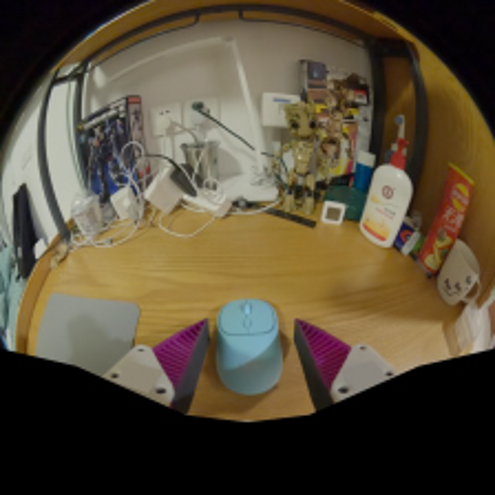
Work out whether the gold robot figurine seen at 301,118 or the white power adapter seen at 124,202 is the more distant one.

white power adapter

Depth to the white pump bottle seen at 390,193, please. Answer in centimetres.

24.3

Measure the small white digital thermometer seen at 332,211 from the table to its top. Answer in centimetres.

4.2

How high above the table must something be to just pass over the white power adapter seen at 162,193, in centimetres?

9.4

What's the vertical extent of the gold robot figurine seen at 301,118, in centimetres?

21.3

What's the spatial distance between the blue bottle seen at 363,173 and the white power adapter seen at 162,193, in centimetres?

46.9

